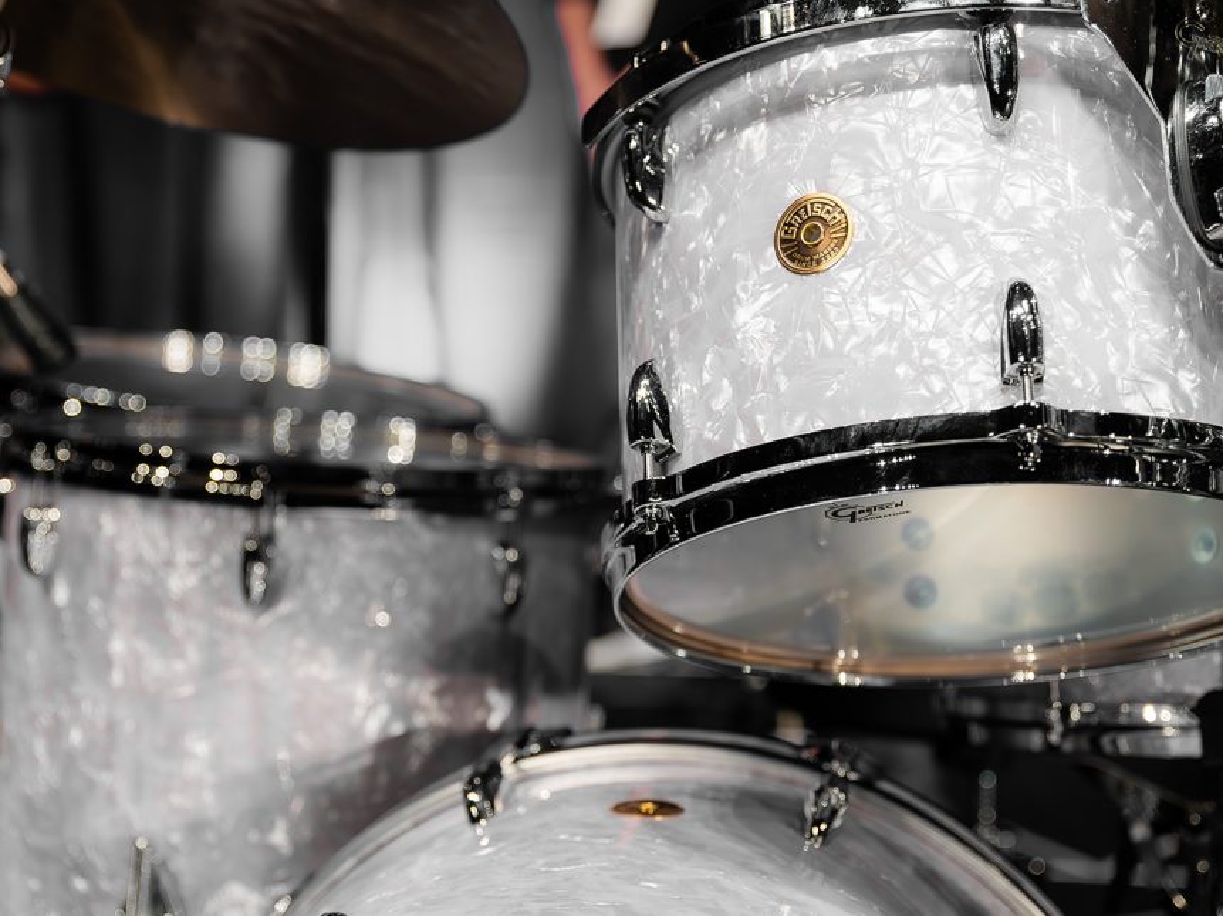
How wide is the drum hardware clamp at pixel (648, 443), for grasping purposes?
=> 2.0 cm
What's the span of the drum hardware clamp at pixel (648, 443) along its longest direction?
=> 7.4 cm
How far from the camera would you say the drum shell at pixel (928, 244) is?
=> 80.8 cm
